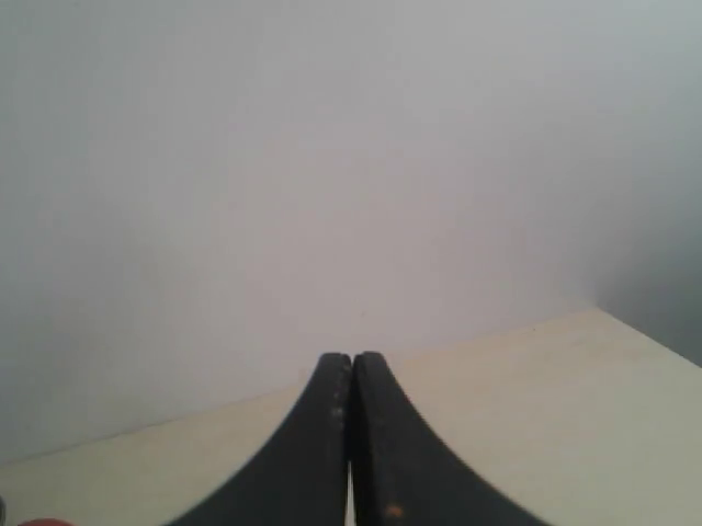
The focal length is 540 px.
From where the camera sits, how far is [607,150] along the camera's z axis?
2.190 feet

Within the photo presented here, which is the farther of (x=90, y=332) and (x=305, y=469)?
(x=90, y=332)

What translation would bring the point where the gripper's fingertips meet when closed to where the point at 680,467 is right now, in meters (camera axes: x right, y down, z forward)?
(0.285, 0.162, 0.352)

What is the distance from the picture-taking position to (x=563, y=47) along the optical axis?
0.610 metres

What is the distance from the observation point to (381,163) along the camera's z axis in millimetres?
644

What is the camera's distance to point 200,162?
2.043 ft

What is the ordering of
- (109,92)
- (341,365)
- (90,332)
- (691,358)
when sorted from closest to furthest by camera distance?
(341,365), (109,92), (90,332), (691,358)

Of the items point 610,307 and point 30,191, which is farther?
point 610,307

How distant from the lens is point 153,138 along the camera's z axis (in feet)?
1.996

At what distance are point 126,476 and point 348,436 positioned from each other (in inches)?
25.88

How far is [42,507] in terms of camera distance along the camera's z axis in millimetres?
621

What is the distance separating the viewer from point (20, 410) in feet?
2.276

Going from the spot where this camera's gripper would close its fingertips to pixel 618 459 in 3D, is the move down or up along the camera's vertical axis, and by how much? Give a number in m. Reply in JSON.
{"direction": "down", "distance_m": 0.165}

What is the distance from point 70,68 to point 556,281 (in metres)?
0.640

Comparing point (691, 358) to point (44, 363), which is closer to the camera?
point (44, 363)

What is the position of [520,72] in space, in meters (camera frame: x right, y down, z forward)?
(0.193, -0.191, 0.616)

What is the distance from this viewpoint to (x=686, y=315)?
777 mm

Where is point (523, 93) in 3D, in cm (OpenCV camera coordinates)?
(20.1, -17.1, 62.7)

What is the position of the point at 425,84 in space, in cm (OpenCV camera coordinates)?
(8.6, -17.8, 61.5)

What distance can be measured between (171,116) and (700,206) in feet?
2.208

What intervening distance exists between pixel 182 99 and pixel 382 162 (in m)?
0.236

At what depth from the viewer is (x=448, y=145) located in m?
0.644

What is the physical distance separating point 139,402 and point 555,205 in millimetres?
597

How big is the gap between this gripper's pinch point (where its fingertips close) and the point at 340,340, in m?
0.610

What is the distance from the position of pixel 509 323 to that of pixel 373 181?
0.925 ft

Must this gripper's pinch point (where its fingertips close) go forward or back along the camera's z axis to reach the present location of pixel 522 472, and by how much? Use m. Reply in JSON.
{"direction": "forward", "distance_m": 0.388}

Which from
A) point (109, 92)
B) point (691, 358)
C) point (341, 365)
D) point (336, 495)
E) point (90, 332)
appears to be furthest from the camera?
point (691, 358)
